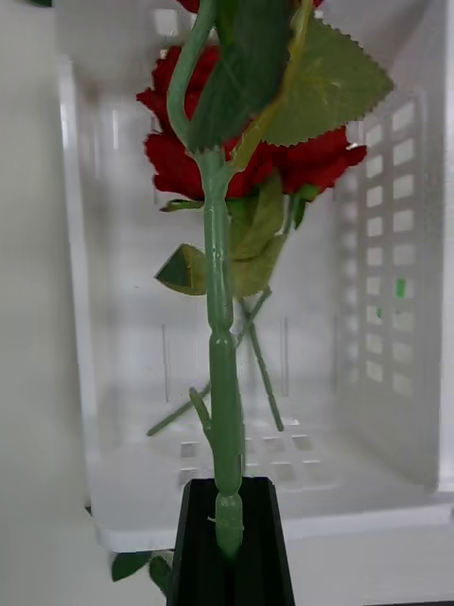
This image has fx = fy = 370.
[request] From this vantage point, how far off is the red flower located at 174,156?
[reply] Depth: 23.8 centimetres.
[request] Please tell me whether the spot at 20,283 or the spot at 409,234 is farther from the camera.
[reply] The spot at 20,283 sits farther back.
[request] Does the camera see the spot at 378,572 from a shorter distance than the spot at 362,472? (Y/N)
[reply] N
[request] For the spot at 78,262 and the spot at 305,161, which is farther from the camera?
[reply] The spot at 78,262 is farther.
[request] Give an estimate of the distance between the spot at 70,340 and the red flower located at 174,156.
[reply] Approximately 19.2 centimetres.
